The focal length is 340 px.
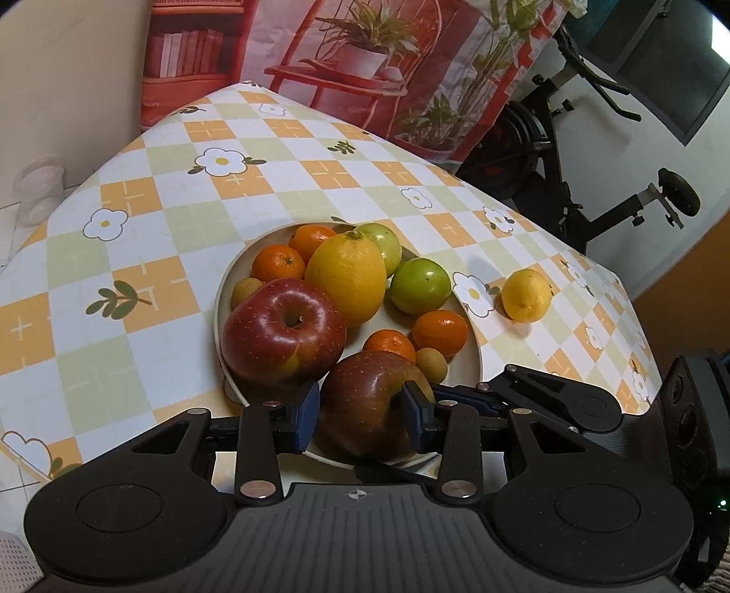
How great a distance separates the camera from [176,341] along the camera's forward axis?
0.20 metres

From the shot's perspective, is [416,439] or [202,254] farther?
[202,254]

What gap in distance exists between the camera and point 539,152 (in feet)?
3.75

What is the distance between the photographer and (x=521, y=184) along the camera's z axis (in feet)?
4.16

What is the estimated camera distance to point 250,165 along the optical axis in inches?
12.78

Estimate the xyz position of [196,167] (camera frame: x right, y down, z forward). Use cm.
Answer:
(-16.1, -14.1, 29.4)

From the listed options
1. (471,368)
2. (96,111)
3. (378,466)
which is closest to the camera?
(378,466)

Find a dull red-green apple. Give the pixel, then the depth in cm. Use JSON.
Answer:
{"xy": [365, 406], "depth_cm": 14.7}

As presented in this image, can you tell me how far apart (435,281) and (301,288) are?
0.12 meters

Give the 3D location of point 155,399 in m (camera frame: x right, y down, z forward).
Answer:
(-0.120, 0.054, 0.172)

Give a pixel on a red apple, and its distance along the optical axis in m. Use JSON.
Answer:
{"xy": [283, 333], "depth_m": 0.162}

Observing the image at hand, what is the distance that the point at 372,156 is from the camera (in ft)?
1.43

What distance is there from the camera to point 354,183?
1.236 ft

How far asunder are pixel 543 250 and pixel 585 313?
124 mm

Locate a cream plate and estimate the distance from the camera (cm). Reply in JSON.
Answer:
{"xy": [470, 361], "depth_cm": 25.7}

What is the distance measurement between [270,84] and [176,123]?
456mm

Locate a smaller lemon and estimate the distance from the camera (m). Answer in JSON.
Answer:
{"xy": [527, 295], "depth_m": 0.310}

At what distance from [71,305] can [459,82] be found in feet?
3.88

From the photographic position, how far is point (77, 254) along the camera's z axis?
0.19 metres

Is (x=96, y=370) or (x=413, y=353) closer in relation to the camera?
(x=96, y=370)

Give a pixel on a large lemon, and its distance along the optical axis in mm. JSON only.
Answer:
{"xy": [347, 278], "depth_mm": 202}

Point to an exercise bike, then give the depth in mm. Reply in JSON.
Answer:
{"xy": [546, 122], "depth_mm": 1077}

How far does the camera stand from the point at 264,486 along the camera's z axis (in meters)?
0.06
